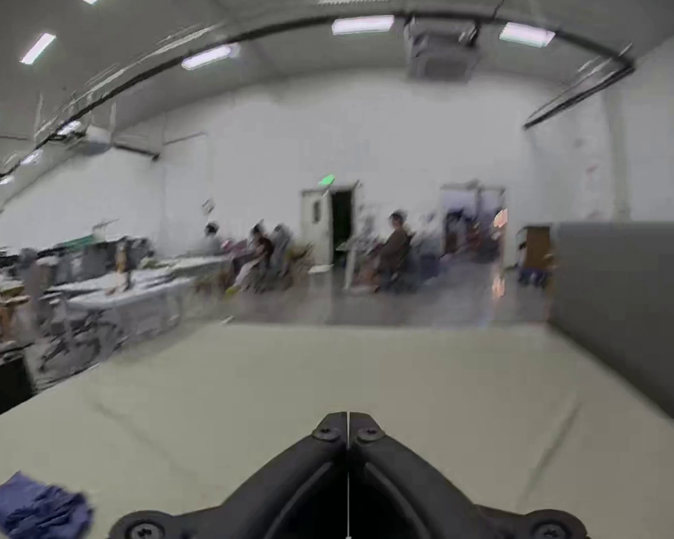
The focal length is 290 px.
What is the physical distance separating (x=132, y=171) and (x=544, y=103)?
12511 millimetres

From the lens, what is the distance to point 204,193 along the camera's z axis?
762.7cm

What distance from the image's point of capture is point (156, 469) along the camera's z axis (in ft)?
1.451

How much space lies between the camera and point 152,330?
51.33 inches

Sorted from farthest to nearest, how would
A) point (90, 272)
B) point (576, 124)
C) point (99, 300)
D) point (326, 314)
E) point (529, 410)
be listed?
point (576, 124) → point (326, 314) → point (90, 272) → point (99, 300) → point (529, 410)

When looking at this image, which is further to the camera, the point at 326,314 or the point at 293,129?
the point at 293,129

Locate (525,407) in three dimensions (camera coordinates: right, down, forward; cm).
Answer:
(50.1, 36.1, 61.3)

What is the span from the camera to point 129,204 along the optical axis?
8056mm

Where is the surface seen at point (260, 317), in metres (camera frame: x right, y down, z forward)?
(-0.938, 0.586, 3.480)

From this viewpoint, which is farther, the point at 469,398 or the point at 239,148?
the point at 239,148

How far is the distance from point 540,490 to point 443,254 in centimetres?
647.1

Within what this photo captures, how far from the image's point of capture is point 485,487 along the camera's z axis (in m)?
0.387

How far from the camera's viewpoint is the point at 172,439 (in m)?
0.549

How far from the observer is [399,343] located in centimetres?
116.1

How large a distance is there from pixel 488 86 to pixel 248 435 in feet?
28.093

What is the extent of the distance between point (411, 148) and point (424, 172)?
0.698 meters

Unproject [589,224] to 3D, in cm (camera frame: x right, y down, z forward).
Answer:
(98.6, -19.6, 85.8)

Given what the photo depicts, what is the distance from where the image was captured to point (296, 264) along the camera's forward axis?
5.931 meters

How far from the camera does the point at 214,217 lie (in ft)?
25.106

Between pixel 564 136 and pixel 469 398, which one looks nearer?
pixel 469 398

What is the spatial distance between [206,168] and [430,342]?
823.6 cm

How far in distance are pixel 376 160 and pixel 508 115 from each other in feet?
12.208

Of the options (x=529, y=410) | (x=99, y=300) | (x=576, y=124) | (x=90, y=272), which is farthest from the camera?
(x=576, y=124)
